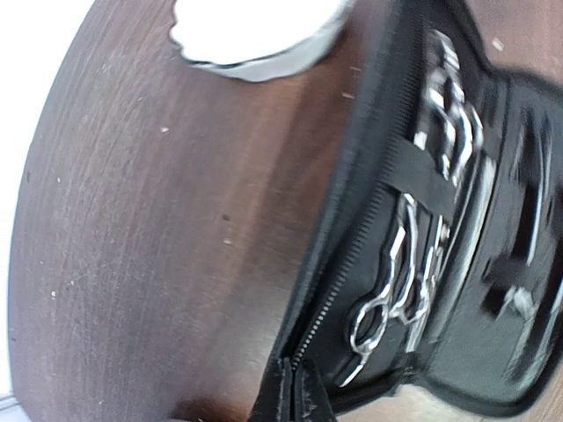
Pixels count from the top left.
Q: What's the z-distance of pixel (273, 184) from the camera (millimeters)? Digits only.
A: 199
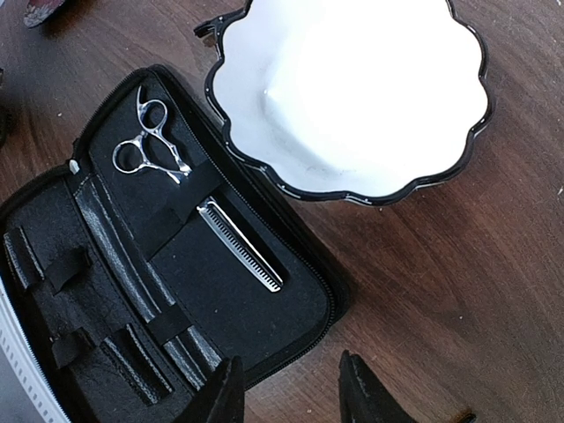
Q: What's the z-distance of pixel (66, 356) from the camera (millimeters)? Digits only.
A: 148
